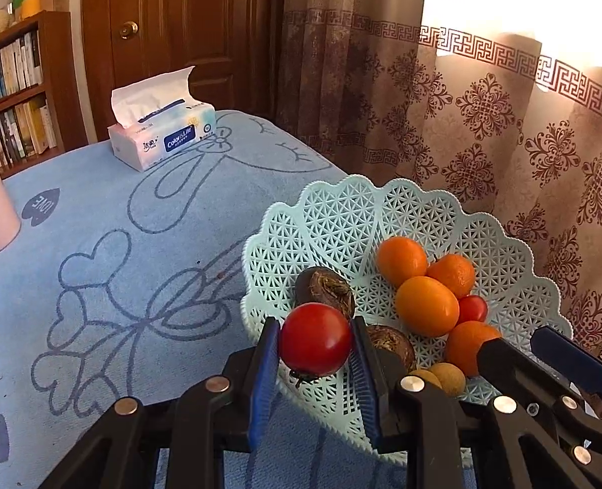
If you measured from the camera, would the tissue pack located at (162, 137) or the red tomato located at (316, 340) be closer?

The red tomato.

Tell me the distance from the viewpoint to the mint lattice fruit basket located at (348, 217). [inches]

9.3 inches.

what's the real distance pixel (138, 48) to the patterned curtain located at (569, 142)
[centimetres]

130.6 centimetres.

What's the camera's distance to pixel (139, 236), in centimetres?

24.5 centimetres.

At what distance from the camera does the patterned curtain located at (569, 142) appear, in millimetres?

330 millimetres.

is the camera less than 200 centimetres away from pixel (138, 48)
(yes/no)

Yes.

